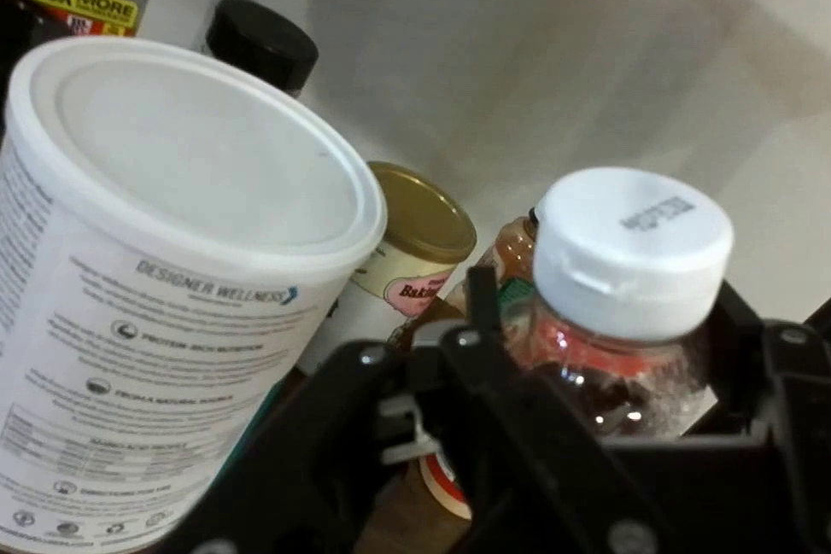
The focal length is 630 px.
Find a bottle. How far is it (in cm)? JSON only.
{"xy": [632, 258], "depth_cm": 12.8}
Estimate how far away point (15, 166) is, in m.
0.15
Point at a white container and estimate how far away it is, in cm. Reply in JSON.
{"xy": [184, 224], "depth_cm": 15.4}
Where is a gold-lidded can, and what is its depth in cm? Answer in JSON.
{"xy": [430, 239], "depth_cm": 29.3}
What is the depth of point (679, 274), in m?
0.13
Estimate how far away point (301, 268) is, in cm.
16.3
